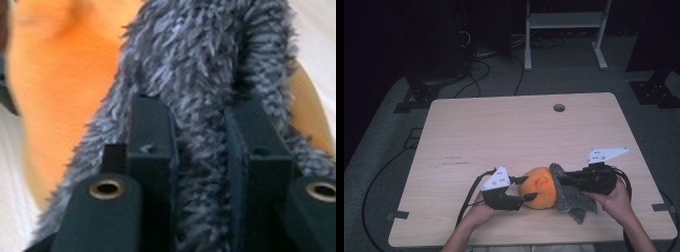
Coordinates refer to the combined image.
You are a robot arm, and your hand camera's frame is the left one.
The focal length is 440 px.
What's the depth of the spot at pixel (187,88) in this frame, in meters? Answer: 0.091 meters
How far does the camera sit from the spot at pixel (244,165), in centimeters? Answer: 7.5 centimeters
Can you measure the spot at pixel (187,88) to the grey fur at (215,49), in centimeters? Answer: 1.1 centimeters
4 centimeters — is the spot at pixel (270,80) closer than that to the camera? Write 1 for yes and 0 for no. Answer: 0
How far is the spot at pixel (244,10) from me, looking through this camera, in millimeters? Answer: 104 millimeters
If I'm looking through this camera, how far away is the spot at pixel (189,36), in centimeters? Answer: 9.4 centimeters
